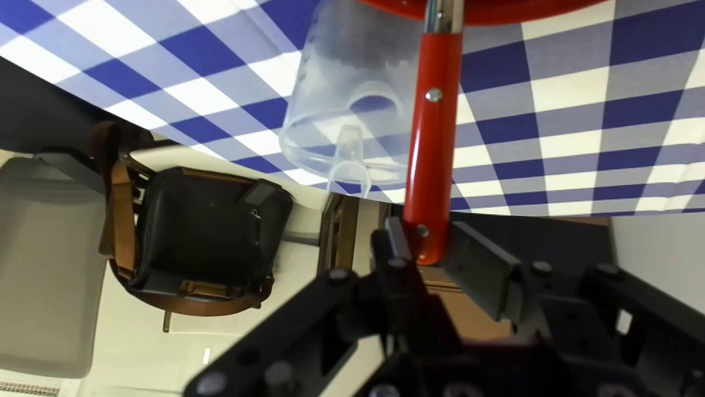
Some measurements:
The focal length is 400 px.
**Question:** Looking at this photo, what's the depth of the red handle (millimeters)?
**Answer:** Approx. 154 millimeters.

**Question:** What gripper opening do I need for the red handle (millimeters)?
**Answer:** Approx. 16 millimeters.

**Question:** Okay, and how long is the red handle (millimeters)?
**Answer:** Approx. 87 millimeters.

